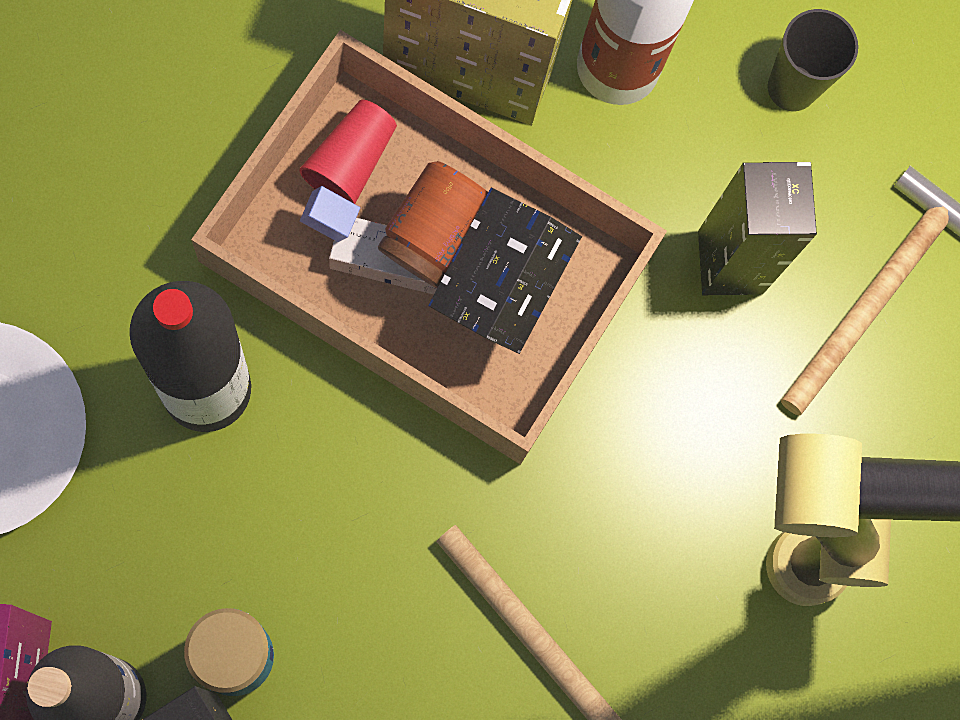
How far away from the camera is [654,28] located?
1554 millimetres

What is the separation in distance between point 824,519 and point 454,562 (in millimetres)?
514

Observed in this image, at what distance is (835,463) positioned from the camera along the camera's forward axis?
3.881ft

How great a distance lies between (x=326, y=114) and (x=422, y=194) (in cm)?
19.6

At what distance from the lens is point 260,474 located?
1625 mm

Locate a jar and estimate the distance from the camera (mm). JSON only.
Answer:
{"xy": [432, 222], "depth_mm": 1564}

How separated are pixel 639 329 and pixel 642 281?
0.166 ft

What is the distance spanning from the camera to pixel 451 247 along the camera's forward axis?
157.2 centimetres

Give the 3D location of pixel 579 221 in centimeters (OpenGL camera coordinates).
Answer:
(10.2, 14.1, -170.3)

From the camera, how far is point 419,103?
168.1cm

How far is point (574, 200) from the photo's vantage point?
1.673 m

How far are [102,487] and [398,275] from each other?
0.352 metres

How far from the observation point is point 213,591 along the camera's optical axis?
1596 mm

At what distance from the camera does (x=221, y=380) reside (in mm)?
1458

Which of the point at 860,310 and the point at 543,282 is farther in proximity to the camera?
the point at 860,310

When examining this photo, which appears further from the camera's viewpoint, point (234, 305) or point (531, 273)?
point (234, 305)

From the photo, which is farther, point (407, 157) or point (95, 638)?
point (407, 157)

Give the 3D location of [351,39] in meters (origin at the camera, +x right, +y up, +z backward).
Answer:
(-0.127, 0.317, -1.653)
